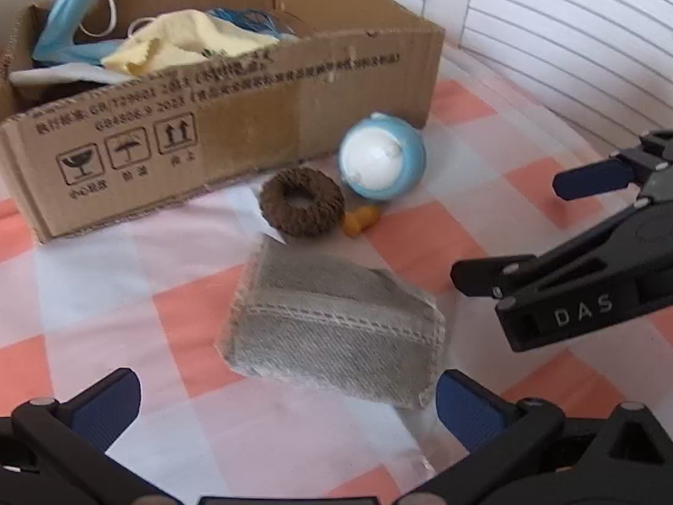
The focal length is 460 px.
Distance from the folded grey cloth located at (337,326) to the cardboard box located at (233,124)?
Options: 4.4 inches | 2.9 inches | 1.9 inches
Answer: 4.4 inches
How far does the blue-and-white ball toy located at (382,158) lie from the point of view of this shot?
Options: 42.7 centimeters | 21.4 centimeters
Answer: 21.4 centimeters
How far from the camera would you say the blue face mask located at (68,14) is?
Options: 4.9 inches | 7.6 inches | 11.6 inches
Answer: 11.6 inches
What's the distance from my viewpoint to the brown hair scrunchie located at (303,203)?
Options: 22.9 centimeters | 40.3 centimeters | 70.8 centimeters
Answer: 22.9 centimeters
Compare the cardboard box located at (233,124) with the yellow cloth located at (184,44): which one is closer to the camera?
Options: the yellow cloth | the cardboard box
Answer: the cardboard box
